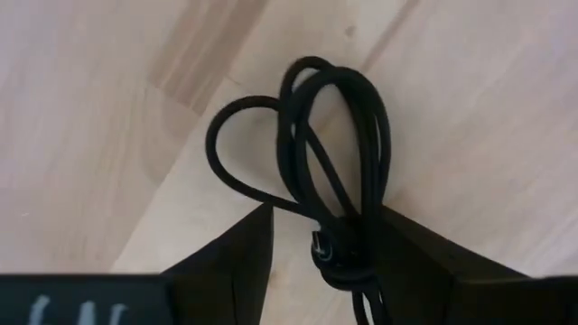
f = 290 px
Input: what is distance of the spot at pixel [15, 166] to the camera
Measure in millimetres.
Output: About 143 mm from the camera.
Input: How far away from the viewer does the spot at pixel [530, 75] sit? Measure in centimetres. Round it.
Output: 12 cm from the camera.
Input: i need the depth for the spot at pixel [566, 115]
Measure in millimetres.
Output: Depth: 126 mm.
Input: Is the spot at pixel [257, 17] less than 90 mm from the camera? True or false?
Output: false
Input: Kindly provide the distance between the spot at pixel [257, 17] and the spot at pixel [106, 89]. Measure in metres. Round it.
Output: Roughly 0.07 m.
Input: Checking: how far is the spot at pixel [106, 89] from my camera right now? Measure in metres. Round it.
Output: Maybe 0.13 m.
